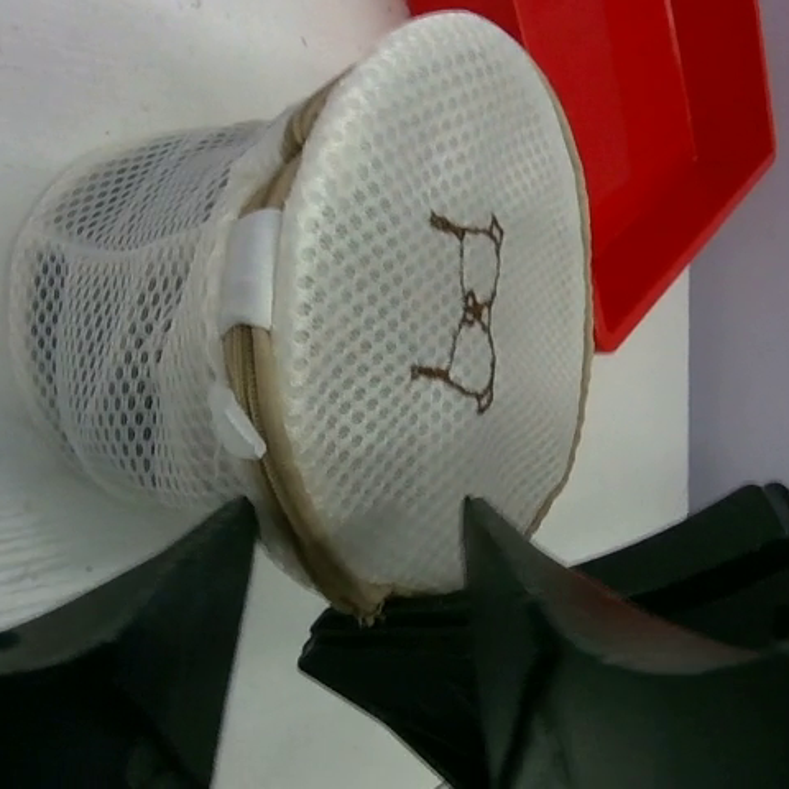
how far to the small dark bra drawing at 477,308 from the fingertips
6.0 centimetres
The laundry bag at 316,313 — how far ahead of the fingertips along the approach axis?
1.8 centimetres
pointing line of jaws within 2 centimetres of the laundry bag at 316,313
No
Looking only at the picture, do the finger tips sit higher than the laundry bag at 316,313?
No
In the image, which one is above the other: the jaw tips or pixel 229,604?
The jaw tips
